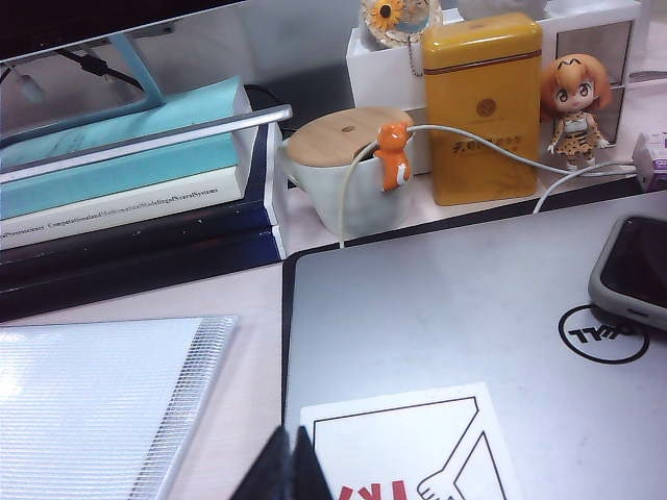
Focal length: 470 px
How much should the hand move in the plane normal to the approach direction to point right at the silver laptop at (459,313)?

The in-plane displacement from the gripper axis to the silver laptop at (459,313) amounts to 73 mm right and 88 mm down.

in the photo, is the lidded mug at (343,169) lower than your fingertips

No.

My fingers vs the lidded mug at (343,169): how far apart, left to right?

The horizontal offset in the image from the tool tip to the lidded mug at (343,169) is 6 mm right.

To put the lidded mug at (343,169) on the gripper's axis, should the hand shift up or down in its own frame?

To aim directly at the lidded mug at (343,169), the end effector must shift, in its own frame, down.

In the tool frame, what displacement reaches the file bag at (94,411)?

In the tool frame, the offset from the fingertips to the file bag at (94,411) is 144 mm left, 157 mm down and 132 mm forward.

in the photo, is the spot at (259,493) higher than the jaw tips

No.

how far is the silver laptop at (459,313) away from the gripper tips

The gap from the gripper tips to the silver laptop at (459,313) is around 187 mm.

